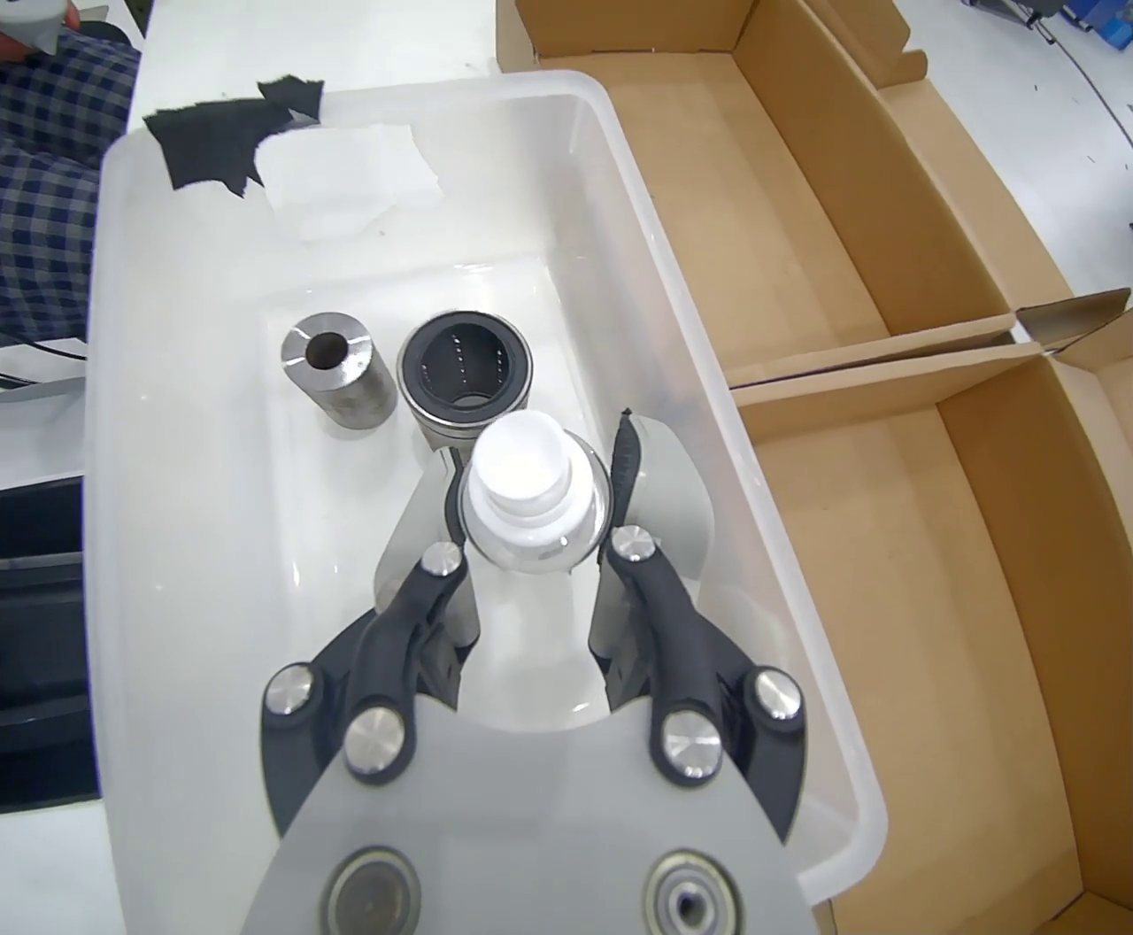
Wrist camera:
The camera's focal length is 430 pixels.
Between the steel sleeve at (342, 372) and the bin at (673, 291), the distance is 13.5 cm.
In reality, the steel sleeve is 3.6 cm wide.
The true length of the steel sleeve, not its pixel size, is 5.7 cm.
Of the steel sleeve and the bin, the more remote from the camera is the steel sleeve.
